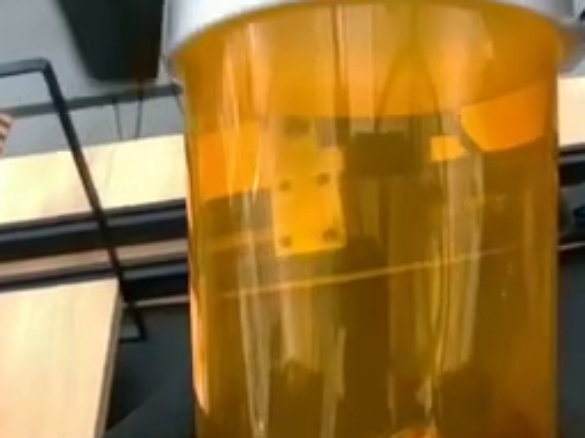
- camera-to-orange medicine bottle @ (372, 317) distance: 0.07 meters
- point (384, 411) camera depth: 0.07 meters
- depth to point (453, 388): 0.07 meters
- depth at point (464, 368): 0.07 meters
